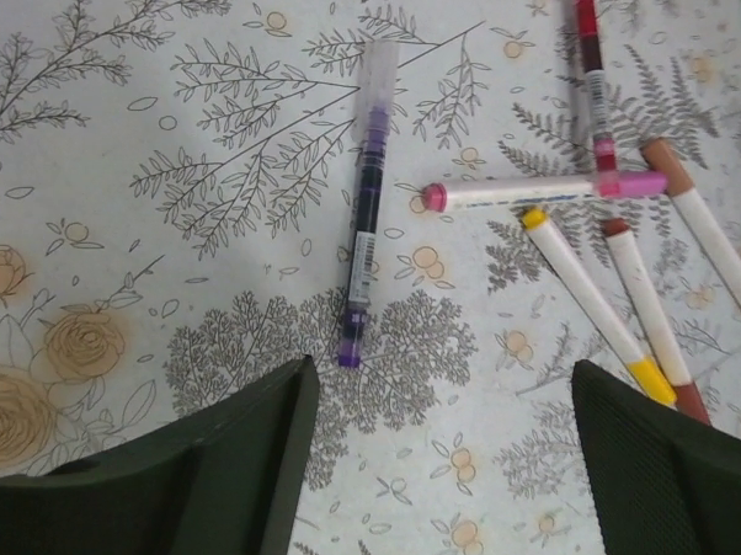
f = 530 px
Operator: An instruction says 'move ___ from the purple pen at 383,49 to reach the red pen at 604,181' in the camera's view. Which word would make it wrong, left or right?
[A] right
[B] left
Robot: [B] left
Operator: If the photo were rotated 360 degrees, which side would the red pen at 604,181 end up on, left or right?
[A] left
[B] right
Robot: [B] right
